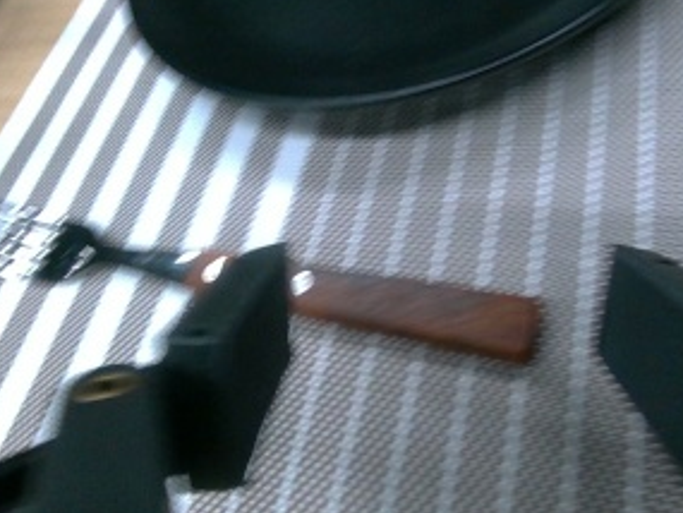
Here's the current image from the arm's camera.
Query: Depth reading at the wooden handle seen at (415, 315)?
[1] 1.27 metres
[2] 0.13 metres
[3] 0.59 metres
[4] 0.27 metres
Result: [2]
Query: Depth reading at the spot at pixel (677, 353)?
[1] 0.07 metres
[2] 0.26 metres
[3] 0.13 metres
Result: [1]
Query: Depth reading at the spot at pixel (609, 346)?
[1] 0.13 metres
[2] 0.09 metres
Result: [2]
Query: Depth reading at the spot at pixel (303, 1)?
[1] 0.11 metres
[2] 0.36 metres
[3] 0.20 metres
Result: [3]
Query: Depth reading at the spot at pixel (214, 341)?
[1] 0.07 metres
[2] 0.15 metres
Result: [1]
